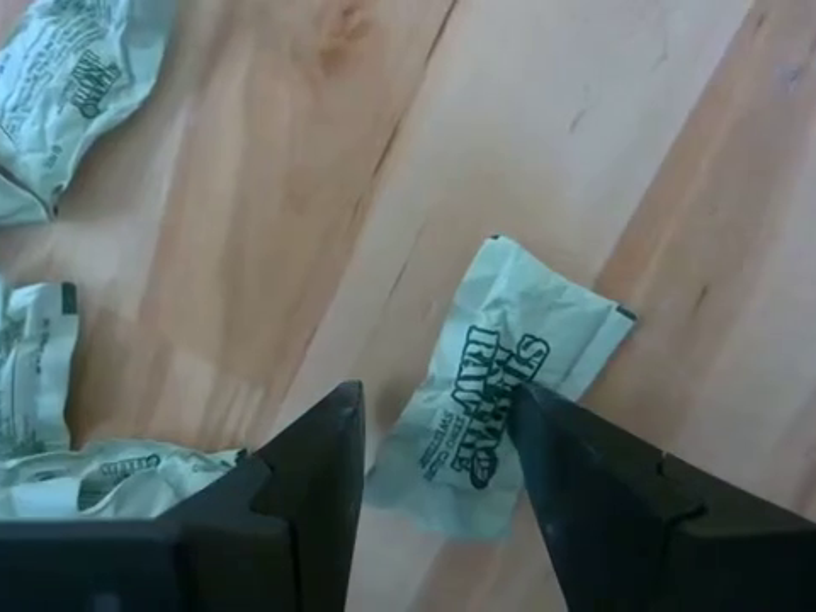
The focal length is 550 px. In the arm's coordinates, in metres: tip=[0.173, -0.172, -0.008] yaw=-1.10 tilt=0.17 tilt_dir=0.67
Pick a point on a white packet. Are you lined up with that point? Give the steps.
White packet: pixel (531, 328)
Spot straight below the gripper: (444, 407)
Offset right in the image ≈ 0.015 m
Offset up in the image ≈ 0.017 m
Image right, in the arm's axes = (cos(yaw), sin(yaw)) = (cos(-1.10), sin(-1.10)) = (0.454, -0.891)
Image up, in the arm's axes = (-sin(yaw), cos(yaw)) = (0.891, 0.454)
Move = offset right × image right + offset up × image up = 0.015 × (0.454, -0.891) + 0.017 × (0.891, 0.454) = (0.022, -0.006) m
New position = tip + move = (0.173, -0.172) + (0.022, -0.006) = (0.195, -0.178) m
Length of the move = √(0.022² + (-0.006)²) = 0.023 m
Lined up (within 0.02 m)? 0.023 ≥ 0.02, so no
